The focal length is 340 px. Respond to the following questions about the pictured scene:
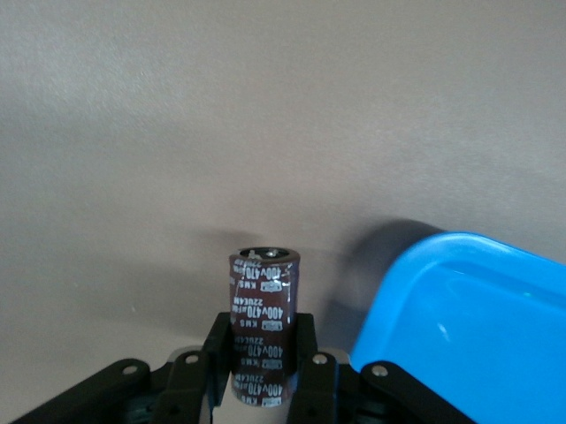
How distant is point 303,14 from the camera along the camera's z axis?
0.165 m

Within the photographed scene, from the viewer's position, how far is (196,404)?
3.47 inches

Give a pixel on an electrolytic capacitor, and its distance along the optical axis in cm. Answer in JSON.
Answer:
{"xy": [262, 325], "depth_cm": 13.1}

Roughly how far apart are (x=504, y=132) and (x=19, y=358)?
288 mm

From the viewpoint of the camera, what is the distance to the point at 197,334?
0.621ft

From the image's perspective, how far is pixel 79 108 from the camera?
166 millimetres

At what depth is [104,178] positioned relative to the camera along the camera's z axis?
172 mm

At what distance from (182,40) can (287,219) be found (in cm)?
10.2

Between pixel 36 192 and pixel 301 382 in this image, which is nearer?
pixel 301 382

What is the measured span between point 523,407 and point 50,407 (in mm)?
244

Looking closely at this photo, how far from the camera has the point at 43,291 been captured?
0.180m

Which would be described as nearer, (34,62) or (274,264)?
(274,264)

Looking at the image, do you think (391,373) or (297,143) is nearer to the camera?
(391,373)

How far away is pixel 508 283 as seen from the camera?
0.185 metres

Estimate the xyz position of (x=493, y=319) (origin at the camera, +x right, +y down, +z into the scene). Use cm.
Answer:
(12.0, 6.0, 19.6)

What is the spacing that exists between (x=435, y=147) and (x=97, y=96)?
0.172 meters

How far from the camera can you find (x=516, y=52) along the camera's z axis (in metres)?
0.173

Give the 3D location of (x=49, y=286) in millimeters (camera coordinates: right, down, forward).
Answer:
(-125, 38, 180)
